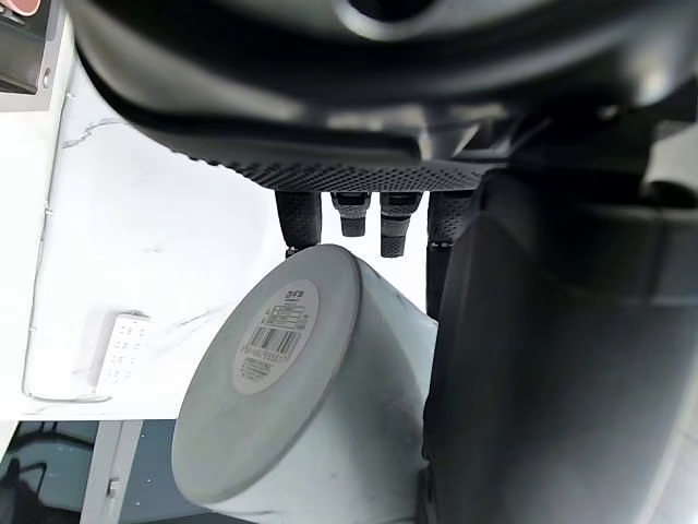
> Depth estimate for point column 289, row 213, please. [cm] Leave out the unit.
14.2
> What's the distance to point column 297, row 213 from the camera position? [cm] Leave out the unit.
14.2
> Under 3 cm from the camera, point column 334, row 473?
no
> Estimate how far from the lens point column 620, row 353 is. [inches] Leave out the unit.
1.9
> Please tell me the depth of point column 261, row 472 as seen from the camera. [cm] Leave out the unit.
7.0
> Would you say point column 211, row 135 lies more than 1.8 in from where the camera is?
yes
